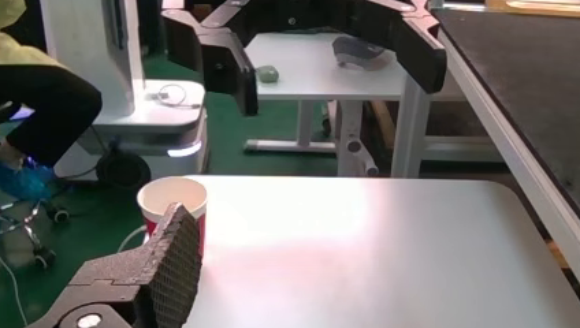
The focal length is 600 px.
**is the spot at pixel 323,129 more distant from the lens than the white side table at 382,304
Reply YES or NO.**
YES.

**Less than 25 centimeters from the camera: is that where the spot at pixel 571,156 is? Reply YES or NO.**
NO.

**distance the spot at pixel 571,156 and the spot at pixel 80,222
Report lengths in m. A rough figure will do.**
About 1.95 meters.

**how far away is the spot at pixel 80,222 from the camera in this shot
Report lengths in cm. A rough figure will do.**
225 centimeters or so.

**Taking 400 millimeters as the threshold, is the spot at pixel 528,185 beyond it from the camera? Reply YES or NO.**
YES.

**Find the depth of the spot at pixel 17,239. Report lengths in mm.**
2176 millimeters or so.

